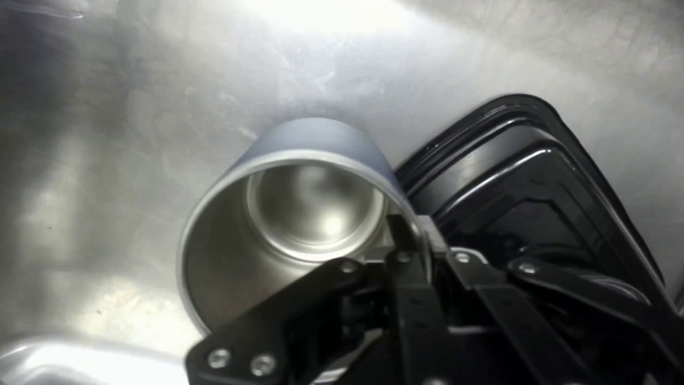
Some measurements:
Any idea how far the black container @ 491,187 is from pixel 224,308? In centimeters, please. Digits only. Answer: 15.0
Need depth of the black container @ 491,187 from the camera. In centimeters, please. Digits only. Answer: 21.5
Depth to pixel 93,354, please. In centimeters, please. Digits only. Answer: 29.9
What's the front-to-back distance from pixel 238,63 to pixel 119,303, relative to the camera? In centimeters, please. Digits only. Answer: 5.6
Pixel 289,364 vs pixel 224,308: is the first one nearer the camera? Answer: yes
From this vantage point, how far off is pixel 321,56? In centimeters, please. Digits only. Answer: 23.1
